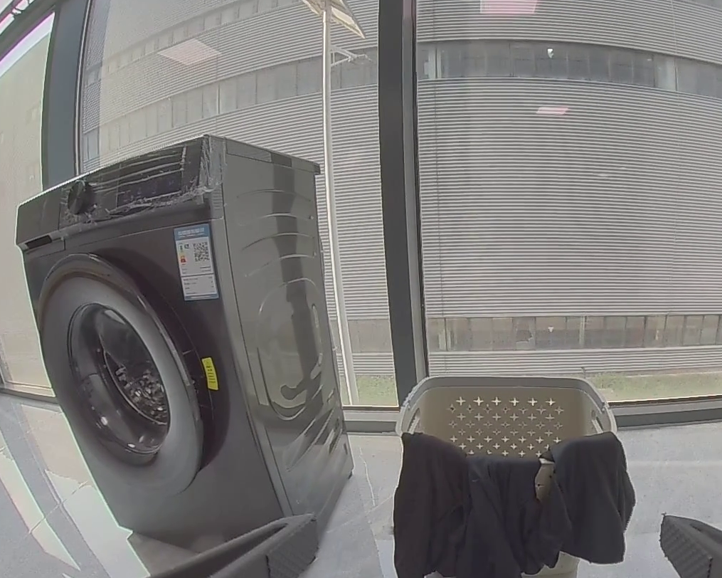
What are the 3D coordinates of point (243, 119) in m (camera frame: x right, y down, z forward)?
(-0.401, -0.547, 1.199)

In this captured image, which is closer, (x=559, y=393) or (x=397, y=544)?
(x=397, y=544)

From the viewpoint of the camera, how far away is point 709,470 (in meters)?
0.62

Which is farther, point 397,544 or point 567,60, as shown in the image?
point 567,60

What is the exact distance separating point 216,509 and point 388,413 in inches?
26.75

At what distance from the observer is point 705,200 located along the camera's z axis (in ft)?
2.63

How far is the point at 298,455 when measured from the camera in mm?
717

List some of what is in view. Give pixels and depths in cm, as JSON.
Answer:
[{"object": "ribbed grey building", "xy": [606, 174], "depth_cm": 90.0}]

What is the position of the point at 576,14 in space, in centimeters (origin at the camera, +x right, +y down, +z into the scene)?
(55.5, -83.8, 83.1)

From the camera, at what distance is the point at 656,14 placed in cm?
74.3

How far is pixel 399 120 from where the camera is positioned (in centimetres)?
91.5

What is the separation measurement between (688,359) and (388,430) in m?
1.08

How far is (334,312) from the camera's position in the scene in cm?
122.2

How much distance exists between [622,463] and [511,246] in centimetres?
72.9

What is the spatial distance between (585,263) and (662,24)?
81.0 centimetres

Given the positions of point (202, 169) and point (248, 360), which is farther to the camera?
point (248, 360)

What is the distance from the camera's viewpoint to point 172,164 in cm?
54.1

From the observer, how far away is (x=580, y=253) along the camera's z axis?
0.97m
